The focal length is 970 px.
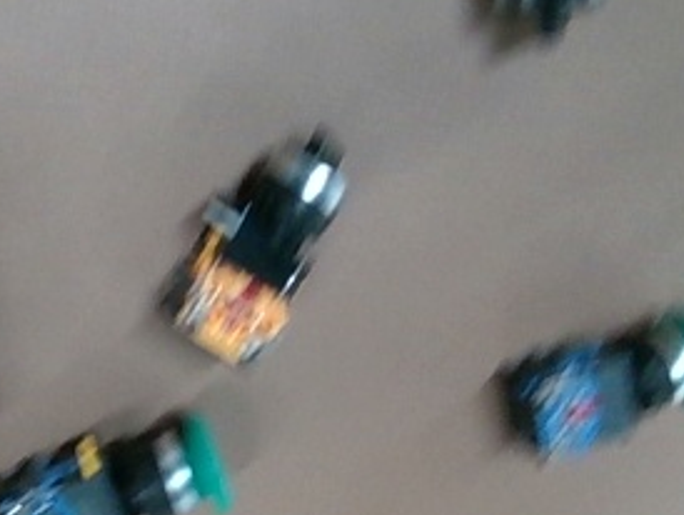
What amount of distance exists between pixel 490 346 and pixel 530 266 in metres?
0.034

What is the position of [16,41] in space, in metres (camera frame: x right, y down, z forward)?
(-0.099, -0.066, 0.295)

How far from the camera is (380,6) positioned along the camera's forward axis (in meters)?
0.338

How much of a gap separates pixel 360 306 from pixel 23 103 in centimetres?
13.9

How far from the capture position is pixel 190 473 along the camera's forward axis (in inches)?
12.49

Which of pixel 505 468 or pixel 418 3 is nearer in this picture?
pixel 418 3

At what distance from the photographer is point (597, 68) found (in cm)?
37.6

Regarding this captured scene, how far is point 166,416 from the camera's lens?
0.341 meters

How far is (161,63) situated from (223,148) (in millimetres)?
34

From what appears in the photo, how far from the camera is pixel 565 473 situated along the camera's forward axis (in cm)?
41.8

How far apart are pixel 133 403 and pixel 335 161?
0.109 meters

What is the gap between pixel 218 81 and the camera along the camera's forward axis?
32.2cm

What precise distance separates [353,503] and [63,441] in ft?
0.394

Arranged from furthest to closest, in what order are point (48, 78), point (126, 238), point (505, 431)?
point (505, 431) → point (126, 238) → point (48, 78)

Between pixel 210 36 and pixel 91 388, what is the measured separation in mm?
124

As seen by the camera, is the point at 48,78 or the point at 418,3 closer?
the point at 48,78

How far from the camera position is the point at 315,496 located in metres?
0.373

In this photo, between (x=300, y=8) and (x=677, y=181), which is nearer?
(x=300, y=8)

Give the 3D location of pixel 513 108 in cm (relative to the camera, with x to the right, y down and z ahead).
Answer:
(5.9, -5.2, 36.6)

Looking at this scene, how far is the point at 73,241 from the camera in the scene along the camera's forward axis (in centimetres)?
31.4

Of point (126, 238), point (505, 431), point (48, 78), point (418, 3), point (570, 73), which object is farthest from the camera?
point (505, 431)

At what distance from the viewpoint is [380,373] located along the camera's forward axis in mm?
372

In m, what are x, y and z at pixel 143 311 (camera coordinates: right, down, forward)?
(-0.068, 0.018, 0.329)
